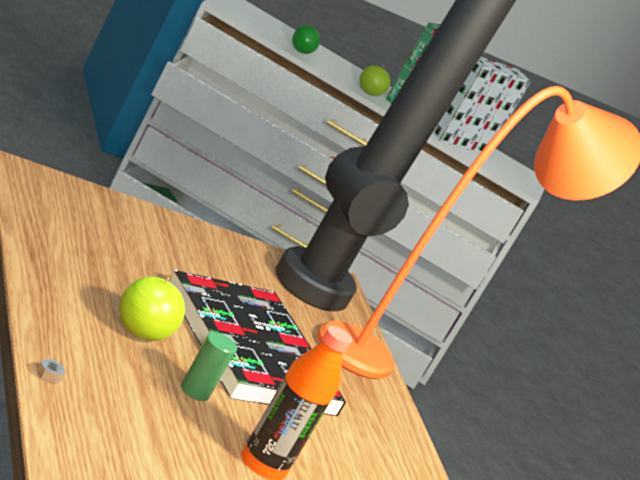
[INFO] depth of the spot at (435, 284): 389cm
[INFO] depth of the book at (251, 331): 206cm
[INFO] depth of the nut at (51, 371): 177cm
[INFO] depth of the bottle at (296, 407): 179cm
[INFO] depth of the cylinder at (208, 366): 188cm
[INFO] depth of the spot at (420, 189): 376cm
